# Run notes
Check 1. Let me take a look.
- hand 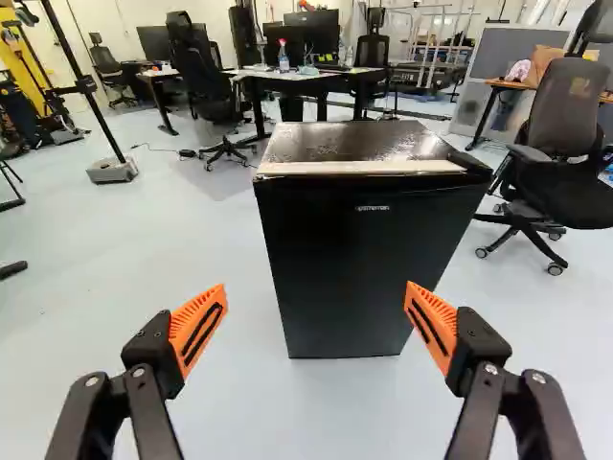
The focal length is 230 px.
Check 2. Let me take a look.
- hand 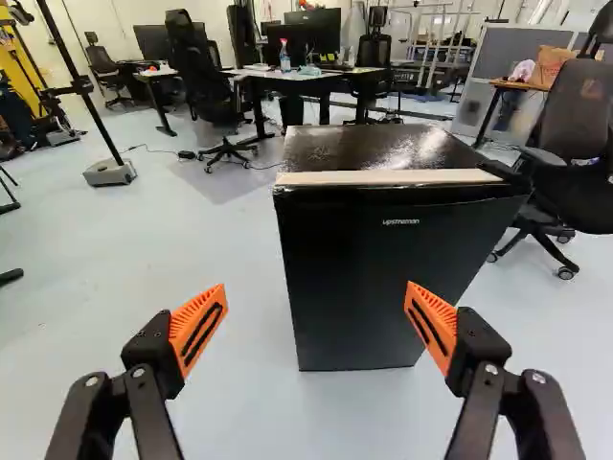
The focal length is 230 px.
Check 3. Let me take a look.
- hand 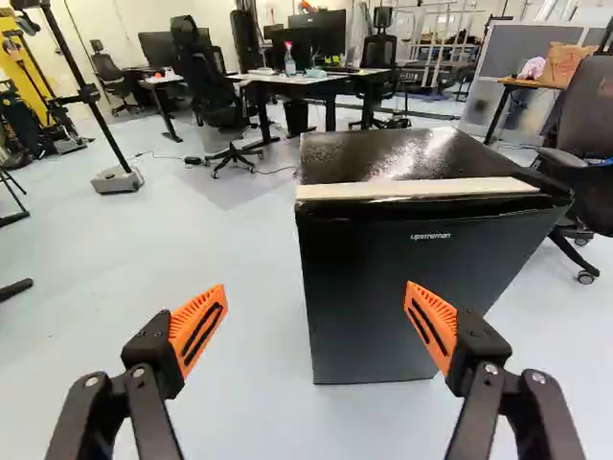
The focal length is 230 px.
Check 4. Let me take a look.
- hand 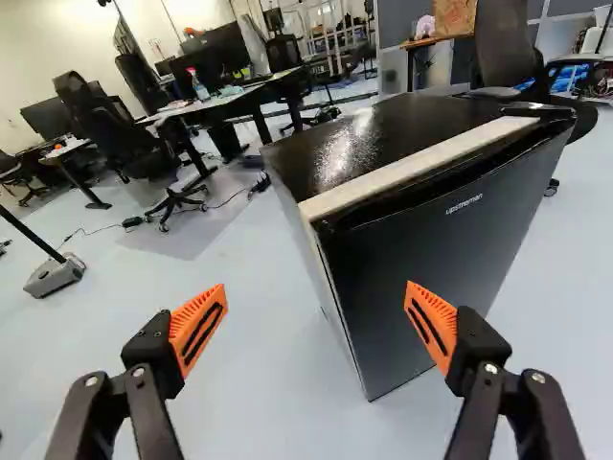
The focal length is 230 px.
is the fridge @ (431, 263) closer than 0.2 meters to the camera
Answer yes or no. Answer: No
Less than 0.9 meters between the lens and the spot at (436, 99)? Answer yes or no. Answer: Yes
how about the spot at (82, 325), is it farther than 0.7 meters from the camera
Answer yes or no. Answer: Yes
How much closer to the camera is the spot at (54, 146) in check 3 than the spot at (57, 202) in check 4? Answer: 0.82 meters
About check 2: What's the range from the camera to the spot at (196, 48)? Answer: About 1.60 meters
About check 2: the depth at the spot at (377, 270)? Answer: About 0.53 meters
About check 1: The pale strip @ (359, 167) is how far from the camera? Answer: About 0.48 meters
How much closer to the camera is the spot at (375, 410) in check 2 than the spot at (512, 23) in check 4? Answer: 0.30 meters
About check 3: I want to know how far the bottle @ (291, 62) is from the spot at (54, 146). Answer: About 3.68 meters
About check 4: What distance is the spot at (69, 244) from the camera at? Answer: About 2.52 meters
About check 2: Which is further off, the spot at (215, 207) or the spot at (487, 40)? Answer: The spot at (487, 40)
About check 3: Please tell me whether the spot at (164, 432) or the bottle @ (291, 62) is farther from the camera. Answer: The bottle @ (291, 62)
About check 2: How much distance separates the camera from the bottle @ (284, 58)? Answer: About 2.01 meters
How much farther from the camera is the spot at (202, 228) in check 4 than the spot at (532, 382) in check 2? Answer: 1.92 meters
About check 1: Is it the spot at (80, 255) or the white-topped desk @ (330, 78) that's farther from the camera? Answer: The white-topped desk @ (330, 78)
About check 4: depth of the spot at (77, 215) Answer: About 3.18 meters
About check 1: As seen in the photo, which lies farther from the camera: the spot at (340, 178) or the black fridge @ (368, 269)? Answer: The black fridge @ (368, 269)
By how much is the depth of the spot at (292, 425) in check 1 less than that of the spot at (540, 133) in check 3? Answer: 1.81 meters
